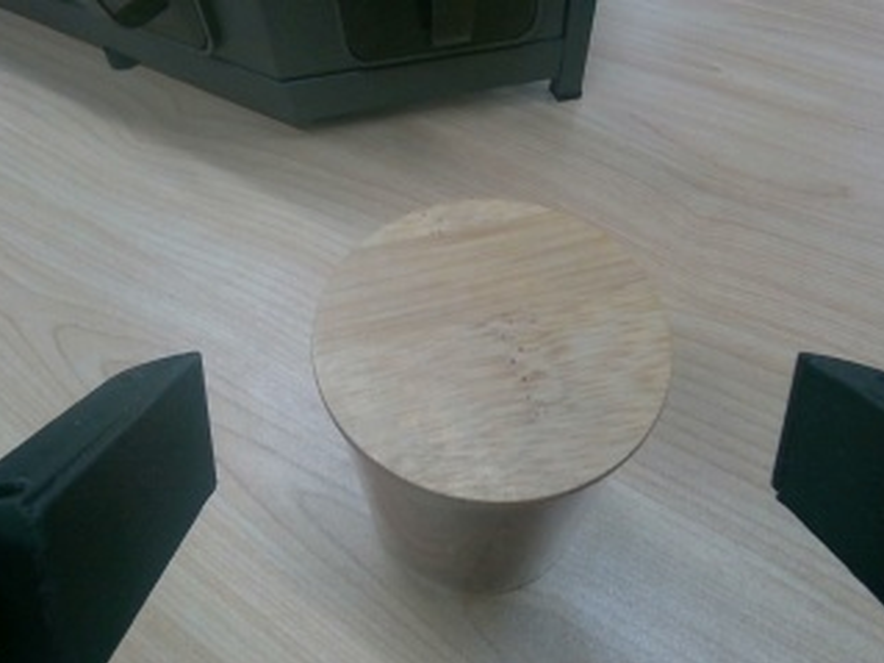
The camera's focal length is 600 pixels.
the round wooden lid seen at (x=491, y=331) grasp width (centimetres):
6
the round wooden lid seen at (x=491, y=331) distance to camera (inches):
4
